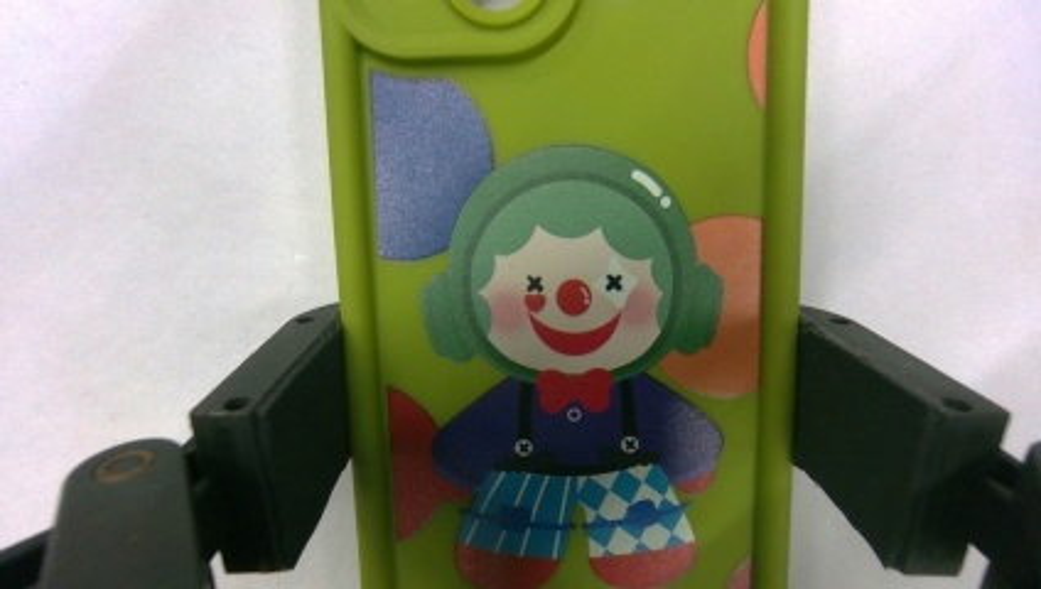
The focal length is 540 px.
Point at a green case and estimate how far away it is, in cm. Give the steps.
Position in the image: (565, 133)
Edges: (342, 294), (796, 294)
Size in the image = 796 − 342 = 454 px
Real size ≈ 6.8 cm
Distance from the camera = focal length × real size ÷ size in the image = 540 × 6.8 ÷ 454 = 8.1 cm
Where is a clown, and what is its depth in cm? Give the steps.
Position in the image: (573, 293)
Edges: (573, 148), (573, 536)
Size in the image = 536 − 148 = 388 px
Real size ≈ 6.0 cm
Distance from the camera = focal length × real size ÷ size in the image = 540 × 6.0 ÷ 388 = 8.4 cm
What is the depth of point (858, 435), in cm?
6.9
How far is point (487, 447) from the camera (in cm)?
8.3
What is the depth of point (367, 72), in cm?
7.6
